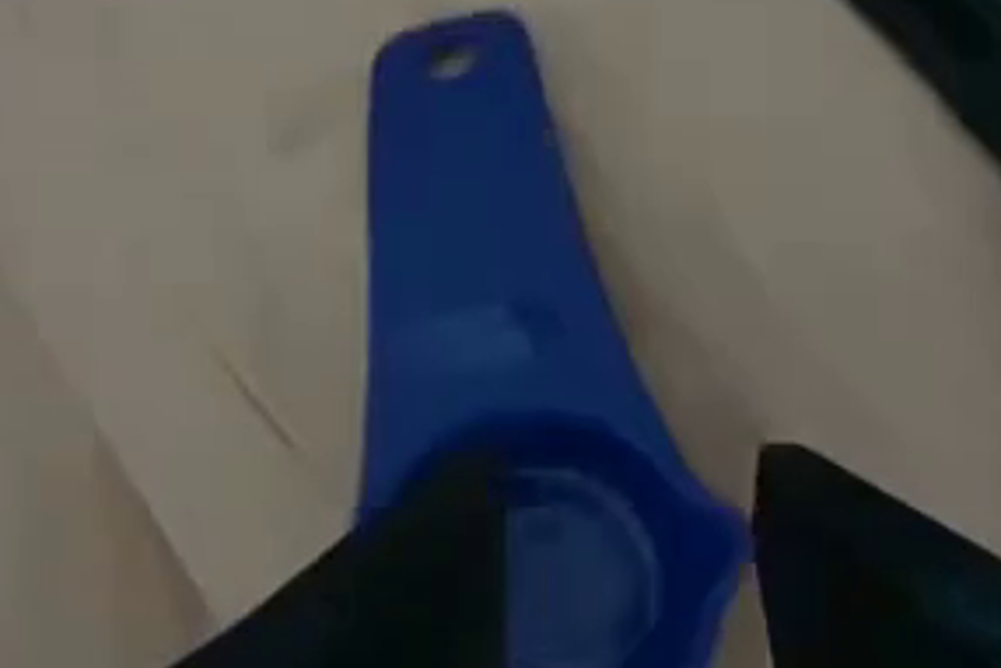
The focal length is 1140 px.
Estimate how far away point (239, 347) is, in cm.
20.2
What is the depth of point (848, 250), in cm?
18.6
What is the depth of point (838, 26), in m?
0.20
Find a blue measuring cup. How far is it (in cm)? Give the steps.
Pixel: (540, 585)
Opposite edges: (362, 495), (637, 374)
Apparent size = sqrt((637 - 362)^2 + (495 - 374)^2) = 300 px
True size: about 4.5 cm
Distance from the camera = focal length * true size / apparent size = 1140 * 4.5 / 300 = 17.1 cm
